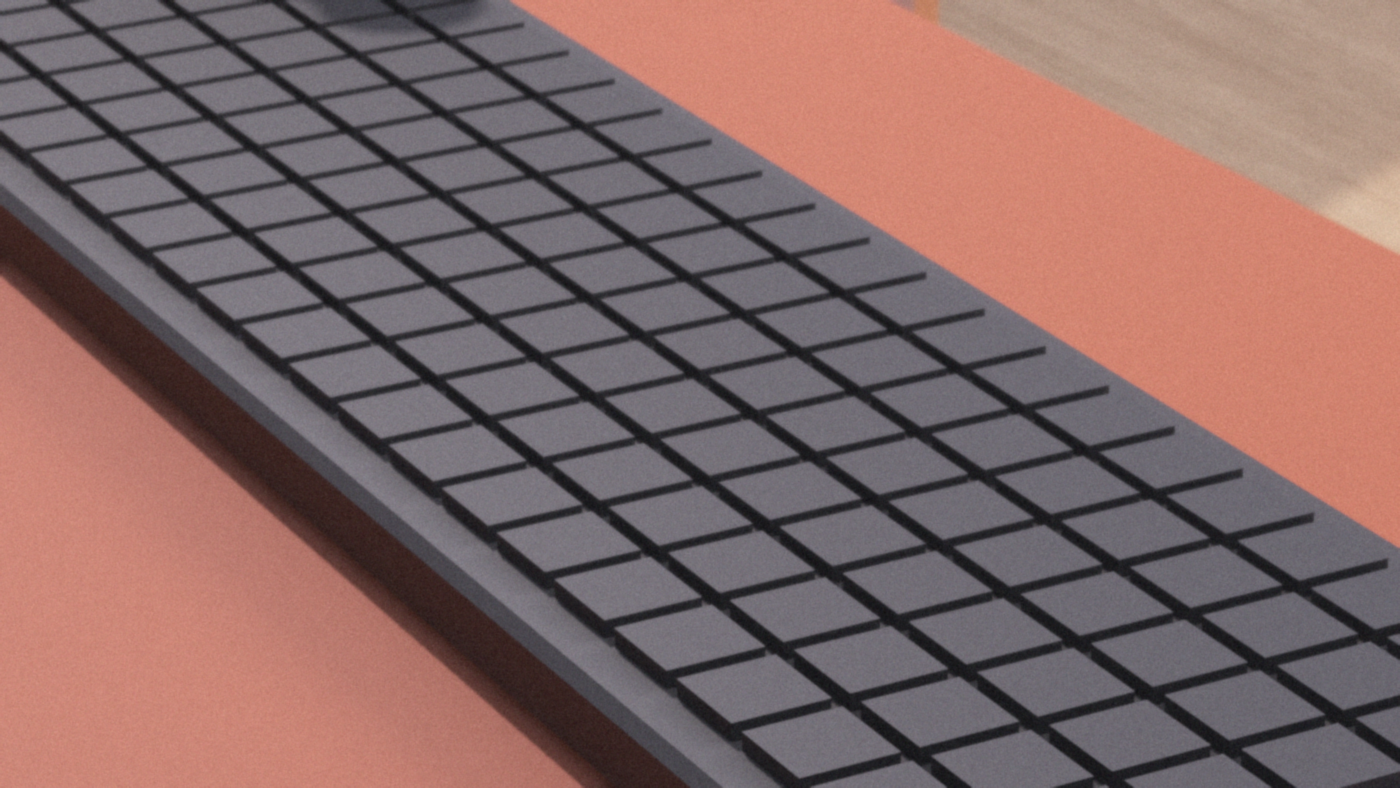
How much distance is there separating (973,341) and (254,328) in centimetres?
11.9

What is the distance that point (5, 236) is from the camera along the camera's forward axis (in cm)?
89.8

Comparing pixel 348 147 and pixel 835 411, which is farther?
pixel 348 147

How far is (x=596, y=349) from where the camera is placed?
818 mm

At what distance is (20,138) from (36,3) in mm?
78

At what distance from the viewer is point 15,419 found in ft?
2.745

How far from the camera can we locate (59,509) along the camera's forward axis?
803mm

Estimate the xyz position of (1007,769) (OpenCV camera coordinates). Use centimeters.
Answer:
(4.2, 5.1, 67.9)

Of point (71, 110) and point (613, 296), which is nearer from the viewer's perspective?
point (613, 296)

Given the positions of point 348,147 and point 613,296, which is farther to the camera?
point 348,147

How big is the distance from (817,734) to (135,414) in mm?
190

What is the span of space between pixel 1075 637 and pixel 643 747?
67 mm

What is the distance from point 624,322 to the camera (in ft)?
2.729

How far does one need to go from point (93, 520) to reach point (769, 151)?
0.660ft

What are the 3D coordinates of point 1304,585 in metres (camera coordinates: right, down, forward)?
(0.089, 0.028, 0.735)

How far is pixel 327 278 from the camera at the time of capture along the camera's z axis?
2.783 feet

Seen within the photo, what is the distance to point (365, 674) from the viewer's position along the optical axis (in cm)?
74.6

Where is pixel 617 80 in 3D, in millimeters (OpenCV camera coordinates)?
(-16, -59, 950)

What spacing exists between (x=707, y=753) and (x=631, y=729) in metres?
0.015

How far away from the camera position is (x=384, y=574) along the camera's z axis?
0.769m

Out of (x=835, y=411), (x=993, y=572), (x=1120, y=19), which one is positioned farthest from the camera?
(x=1120, y=19)

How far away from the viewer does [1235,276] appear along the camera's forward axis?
2.927 ft

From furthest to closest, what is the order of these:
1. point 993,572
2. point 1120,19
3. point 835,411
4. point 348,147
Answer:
point 1120,19 > point 348,147 > point 835,411 > point 993,572
